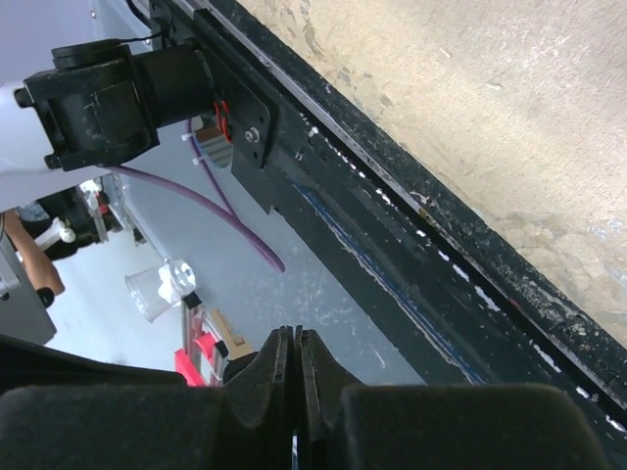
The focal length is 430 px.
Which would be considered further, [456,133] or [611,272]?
[456,133]

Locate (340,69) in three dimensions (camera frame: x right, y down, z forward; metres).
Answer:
(0.017, -0.107, 0.275)

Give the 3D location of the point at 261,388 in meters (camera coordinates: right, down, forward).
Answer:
(-0.010, 0.028, 0.077)

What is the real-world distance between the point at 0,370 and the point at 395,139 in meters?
0.226

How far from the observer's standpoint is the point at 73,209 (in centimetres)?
152.7

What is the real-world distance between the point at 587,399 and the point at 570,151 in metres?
0.141

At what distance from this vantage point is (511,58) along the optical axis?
0.193 meters

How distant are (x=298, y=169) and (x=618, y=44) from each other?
23.1 centimetres

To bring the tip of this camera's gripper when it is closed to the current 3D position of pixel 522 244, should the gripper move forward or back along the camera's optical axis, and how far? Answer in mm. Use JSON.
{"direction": "forward", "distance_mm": 82}

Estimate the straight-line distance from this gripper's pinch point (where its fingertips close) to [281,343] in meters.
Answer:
0.041

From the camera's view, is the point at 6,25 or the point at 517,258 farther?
the point at 6,25

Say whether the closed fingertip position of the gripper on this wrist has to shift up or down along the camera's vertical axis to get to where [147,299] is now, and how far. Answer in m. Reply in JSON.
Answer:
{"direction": "down", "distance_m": 0.086}

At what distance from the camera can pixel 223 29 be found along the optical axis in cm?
36.3

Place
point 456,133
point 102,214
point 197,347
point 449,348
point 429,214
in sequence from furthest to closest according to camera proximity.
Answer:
point 102,214 → point 197,347 → point 449,348 → point 429,214 → point 456,133

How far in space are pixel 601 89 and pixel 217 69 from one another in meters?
0.288

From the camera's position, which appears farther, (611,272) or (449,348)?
(449,348)

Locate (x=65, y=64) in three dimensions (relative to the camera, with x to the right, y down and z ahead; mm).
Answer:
(-178, -123, 299)

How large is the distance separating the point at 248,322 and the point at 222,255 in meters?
0.110

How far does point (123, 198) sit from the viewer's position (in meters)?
0.867

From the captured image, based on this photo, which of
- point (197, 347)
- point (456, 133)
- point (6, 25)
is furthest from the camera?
point (197, 347)

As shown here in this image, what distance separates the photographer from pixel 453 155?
0.239 meters

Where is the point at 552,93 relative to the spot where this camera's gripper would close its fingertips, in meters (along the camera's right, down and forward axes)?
(0.109, -0.090, 0.039)

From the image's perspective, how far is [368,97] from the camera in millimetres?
267

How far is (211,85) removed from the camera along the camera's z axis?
375 millimetres

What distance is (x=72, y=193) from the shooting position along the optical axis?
154.1 centimetres

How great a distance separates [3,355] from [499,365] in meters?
0.266

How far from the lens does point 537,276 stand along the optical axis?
0.236 metres
